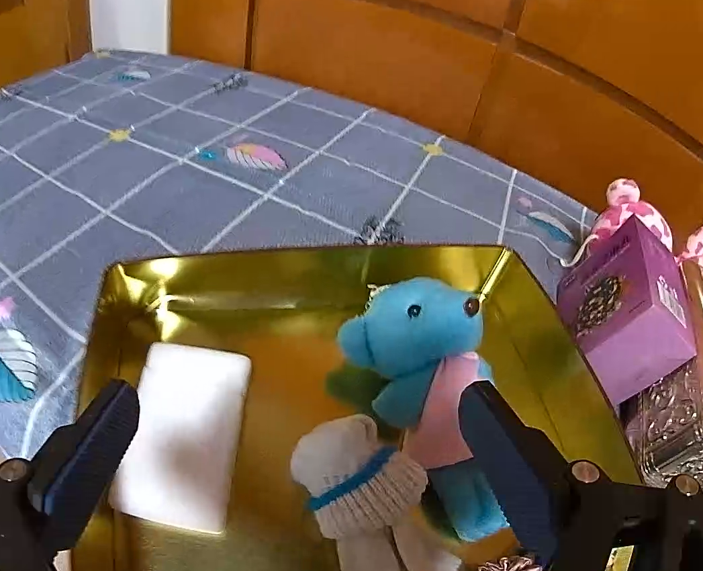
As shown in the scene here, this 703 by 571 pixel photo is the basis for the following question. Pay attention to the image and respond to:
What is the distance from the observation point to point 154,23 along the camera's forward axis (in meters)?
1.200

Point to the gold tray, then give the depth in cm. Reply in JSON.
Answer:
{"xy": [537, 293], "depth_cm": 26.9}

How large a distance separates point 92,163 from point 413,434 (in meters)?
0.393

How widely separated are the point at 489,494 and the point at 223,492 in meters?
0.131

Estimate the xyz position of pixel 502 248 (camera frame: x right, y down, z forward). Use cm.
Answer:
(11.1, -2.6, 28.7)

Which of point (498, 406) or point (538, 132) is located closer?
point (498, 406)

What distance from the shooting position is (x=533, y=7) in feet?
1.288

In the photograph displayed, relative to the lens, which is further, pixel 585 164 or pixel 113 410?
pixel 585 164

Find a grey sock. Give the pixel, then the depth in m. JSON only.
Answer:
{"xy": [369, 508], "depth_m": 0.153}

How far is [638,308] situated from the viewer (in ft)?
0.698

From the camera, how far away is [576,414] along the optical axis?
0.752 feet

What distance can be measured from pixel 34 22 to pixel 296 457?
187.5 cm

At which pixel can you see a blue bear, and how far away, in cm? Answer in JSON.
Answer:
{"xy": [426, 354], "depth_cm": 21.3}

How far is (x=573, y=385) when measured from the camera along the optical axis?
0.235m

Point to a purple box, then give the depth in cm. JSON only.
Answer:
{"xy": [631, 314], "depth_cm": 21.7}

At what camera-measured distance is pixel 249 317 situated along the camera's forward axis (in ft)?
0.867

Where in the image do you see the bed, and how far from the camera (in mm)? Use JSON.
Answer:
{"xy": [87, 172], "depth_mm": 342}

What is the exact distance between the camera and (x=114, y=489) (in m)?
0.157

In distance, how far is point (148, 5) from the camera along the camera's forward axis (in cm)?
114.9

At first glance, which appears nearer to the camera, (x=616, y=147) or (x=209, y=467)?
(x=209, y=467)

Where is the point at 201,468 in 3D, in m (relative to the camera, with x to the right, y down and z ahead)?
(-0.070, 0.090, 0.176)

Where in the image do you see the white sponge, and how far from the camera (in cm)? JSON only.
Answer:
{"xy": [188, 441], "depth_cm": 18.2}
